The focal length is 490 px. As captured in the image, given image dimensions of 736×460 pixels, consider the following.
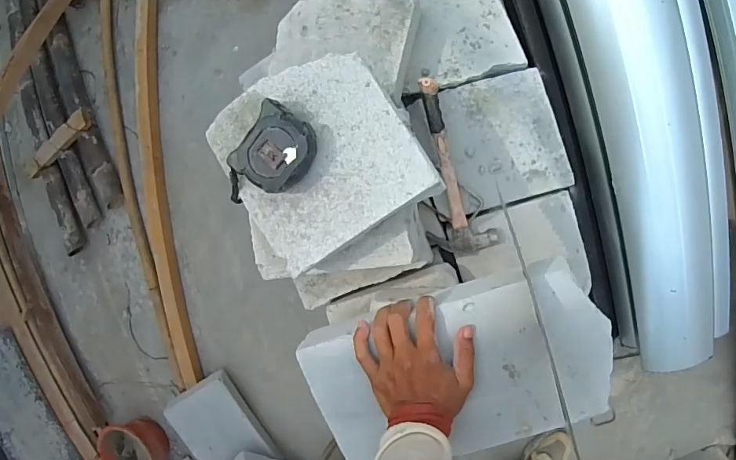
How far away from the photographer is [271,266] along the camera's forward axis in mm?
637

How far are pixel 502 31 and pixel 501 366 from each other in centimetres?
50.3

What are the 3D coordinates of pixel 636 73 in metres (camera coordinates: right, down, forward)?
(0.387, -0.263, 0.635)

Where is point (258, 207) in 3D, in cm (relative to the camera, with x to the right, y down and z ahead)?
(-12.8, -3.0, 55.7)

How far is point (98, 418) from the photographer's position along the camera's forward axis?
1.39 metres

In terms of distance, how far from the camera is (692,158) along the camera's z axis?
2.244 ft

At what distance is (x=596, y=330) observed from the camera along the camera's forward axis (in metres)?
0.51

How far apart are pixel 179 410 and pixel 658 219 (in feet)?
4.10

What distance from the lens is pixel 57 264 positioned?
1.40 m

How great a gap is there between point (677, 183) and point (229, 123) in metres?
0.69

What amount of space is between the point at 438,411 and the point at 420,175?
26.0 centimetres

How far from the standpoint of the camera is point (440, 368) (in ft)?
1.67

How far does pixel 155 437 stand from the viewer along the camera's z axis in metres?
1.35

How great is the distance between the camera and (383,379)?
1.740 feet

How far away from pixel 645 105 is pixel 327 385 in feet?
2.04

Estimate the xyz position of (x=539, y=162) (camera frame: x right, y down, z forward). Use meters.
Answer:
(0.255, -0.110, 0.704)

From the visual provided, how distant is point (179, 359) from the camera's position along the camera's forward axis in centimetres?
126.2

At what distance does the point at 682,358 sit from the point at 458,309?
26.92 inches
